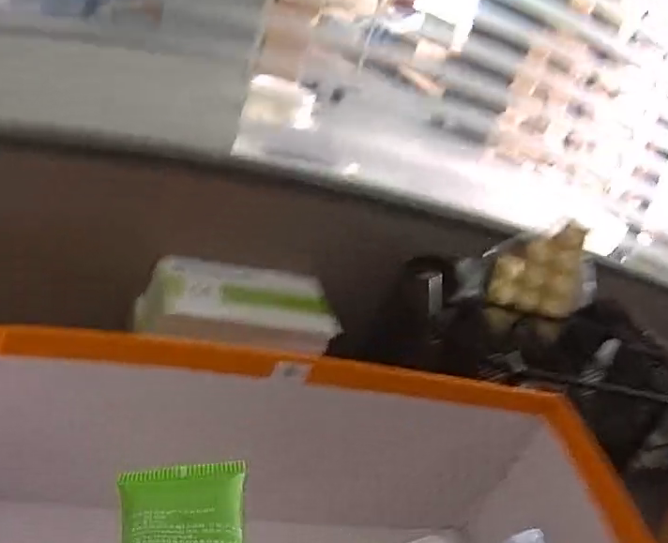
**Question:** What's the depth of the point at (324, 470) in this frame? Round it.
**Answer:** 32 cm

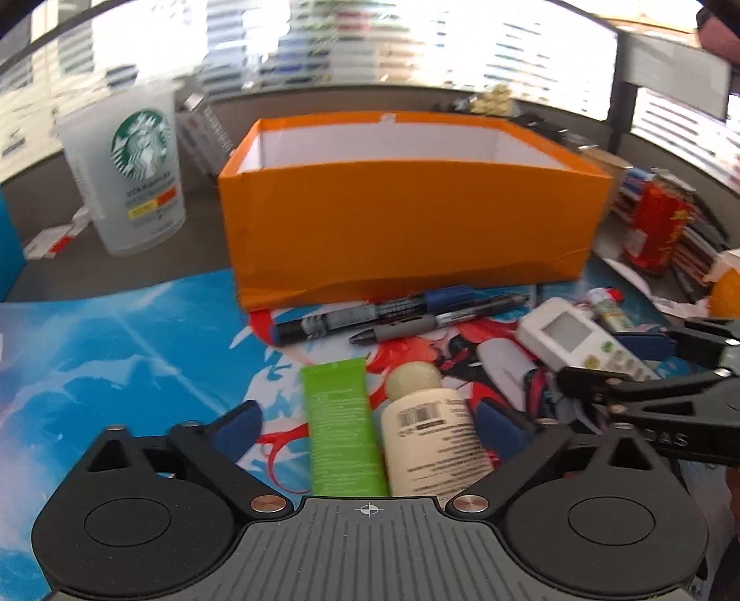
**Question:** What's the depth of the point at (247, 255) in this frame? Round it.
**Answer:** 21 cm

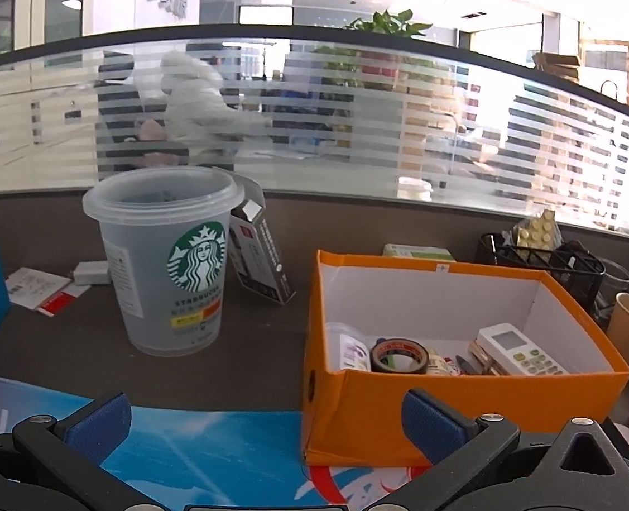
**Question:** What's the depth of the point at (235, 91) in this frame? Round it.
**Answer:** 49 cm

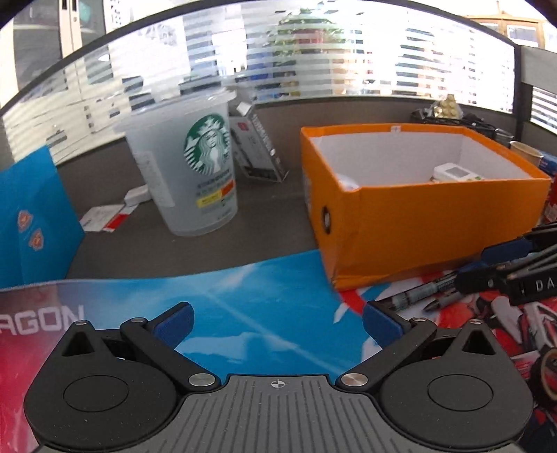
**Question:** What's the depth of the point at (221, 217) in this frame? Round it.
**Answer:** 34 cm

